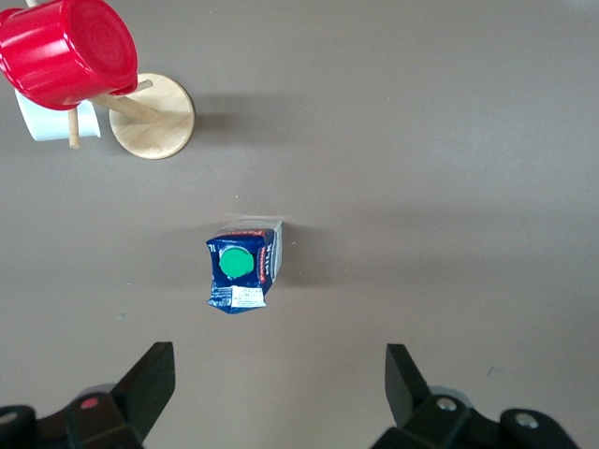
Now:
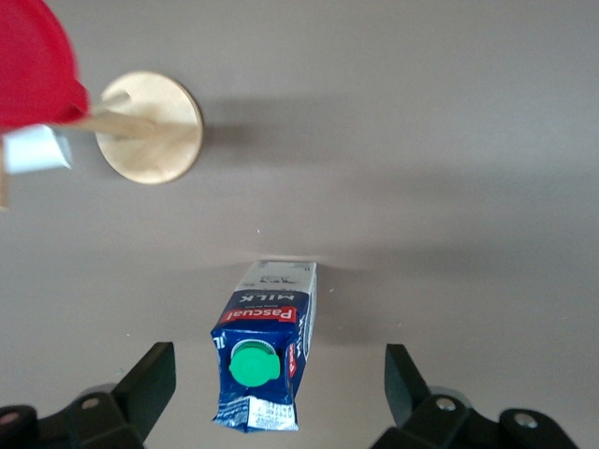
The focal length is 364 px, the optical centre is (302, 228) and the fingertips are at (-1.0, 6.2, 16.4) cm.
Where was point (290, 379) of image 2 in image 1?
[260, 276]
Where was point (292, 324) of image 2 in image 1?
[262, 237]
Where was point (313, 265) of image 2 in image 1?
[279, 221]
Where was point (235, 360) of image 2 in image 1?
[223, 258]
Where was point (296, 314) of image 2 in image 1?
[264, 234]
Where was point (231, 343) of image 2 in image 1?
[220, 249]
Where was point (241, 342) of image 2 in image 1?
[228, 248]
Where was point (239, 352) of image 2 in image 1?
[225, 252]
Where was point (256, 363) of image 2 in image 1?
[237, 260]
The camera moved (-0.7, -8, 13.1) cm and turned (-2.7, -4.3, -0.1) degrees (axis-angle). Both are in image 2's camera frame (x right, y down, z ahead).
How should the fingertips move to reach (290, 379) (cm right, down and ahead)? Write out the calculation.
Same point in image 1: (260, 276)
Lens distortion: small
Without the rotation = (260, 276) rotated by (2.7, 4.3, 0.1) degrees = (288, 258)
Shift in y = 258 - 379 = -121 px
Pixels from centre = 258 - 228 = 30 px
Depth = (focal length · move down - pixels from centre · move ahead) / shift = (364 · (-8) - 30 · 13.1) / (-121) = (-2912 - 393) / (-121) = -3305 / (-121) = 27.3 cm
Right of the camera = (x - centre x) · depth / focal length = (290 - 302) · 27.3 / 364 = -0.9 cm
Down from the camera = (y - centre y) · depth / focal length = (379 - 228) · 27.3 / 364 = 11.3 cm
Offset = (right, down, depth) - fingertips = (-0.9, 11.3, 27.3) - (-1.0, 6.2, 16.4) = (0.1, 5.1, 10.9) cm
Would closing now pinch that exact spot? no
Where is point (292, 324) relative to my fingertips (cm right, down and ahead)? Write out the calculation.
Same point in image 1: (262, 237)
Lens distortion: small
Without the rotation = (262, 237) rotated by (2.7, 4.3, 0.1) degrees = (289, 220)
Shift in y = 220 - 324 = -104 px
Pixels from centre = 220 - 228 = -8 px
Depth = (focal length · move down - pixels from centre · move ahead) / shift = (364 · (-8) - (-8) · 13.1) / (-104) = (-2912 - (-104.8)) / (-104) = -2807.2 / (-104) = 27.0 cm
Right of the camera = (x - centre x) · depth / focal length = (292 - 302) · 27.0 / 364 = -0.7 cm
Down from the camera = (y - centre y) · depth / focal length = (324 - 228) · 27.0 / 364 = 7.1 cm
Offset = (right, down, depth) - fingertips = (-0.7, 7.1, 27.0) - (-1.0, 6.2, 16.4) = (0.3, 0.9, 10.6) cm
Would closing now pinch that exact spot? no
